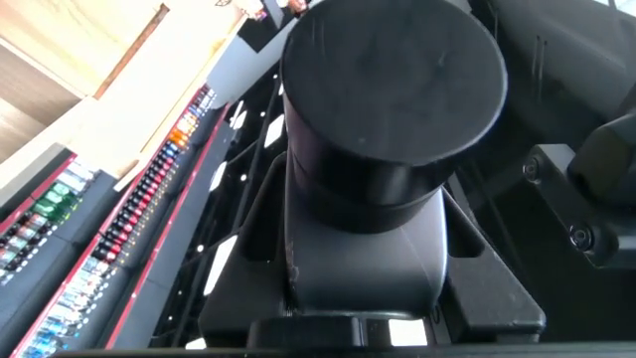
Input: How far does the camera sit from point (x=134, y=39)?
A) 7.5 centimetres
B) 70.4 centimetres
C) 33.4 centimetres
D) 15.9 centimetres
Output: B) 70.4 centimetres
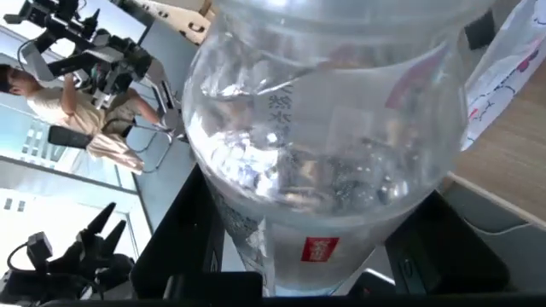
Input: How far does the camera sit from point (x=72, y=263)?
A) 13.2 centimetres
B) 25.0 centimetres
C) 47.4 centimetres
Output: C) 47.4 centimetres
